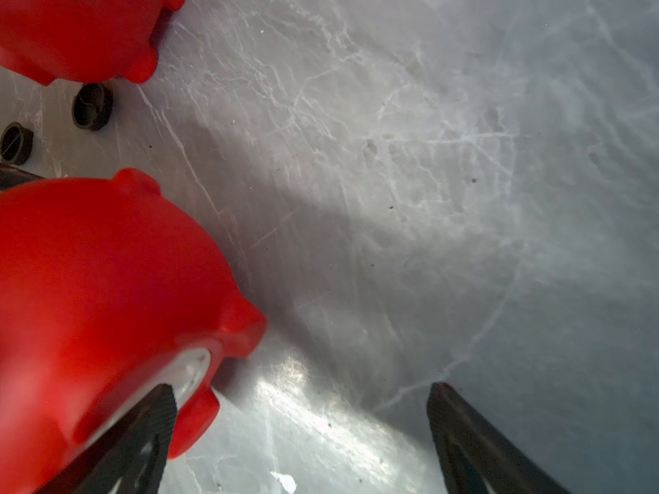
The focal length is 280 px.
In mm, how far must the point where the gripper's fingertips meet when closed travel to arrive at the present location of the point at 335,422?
46

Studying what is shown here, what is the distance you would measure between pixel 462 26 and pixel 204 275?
153mm

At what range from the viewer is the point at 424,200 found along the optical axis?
0.130 m

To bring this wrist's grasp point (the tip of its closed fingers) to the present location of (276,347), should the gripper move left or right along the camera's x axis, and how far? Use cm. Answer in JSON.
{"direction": "left", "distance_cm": 1.9}

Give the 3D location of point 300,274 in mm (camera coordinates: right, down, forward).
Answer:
(-15, 13, 141)

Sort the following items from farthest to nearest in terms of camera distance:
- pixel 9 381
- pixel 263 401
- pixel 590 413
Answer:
pixel 263 401 > pixel 590 413 > pixel 9 381

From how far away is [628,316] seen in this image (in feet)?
0.361

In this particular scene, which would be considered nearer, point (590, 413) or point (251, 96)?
point (590, 413)

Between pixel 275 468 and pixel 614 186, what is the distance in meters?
0.181

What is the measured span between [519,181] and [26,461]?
0.589 feet

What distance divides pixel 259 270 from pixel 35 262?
3.51 inches

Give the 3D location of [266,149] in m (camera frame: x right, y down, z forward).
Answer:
(-0.036, -0.051, 0.152)

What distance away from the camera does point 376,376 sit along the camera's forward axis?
0.422ft

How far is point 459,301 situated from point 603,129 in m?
0.081

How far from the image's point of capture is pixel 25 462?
0.204ft

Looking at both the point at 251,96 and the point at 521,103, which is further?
the point at 251,96

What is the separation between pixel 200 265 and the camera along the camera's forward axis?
0.102 metres

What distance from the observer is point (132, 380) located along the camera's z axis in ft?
0.249

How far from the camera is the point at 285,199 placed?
14.6cm

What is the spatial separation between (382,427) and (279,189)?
0.382 ft

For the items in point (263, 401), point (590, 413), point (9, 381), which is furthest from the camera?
point (263, 401)

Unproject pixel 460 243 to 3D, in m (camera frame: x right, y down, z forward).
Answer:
(0.055, -0.001, 0.125)

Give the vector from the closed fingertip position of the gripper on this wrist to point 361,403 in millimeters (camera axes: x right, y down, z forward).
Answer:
(23, 17, 34)

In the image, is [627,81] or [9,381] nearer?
[9,381]

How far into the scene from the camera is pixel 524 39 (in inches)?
4.92

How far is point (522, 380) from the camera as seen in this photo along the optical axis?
0.380 feet

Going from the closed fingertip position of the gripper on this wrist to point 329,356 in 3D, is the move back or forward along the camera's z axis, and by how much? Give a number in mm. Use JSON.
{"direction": "forward", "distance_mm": 39}
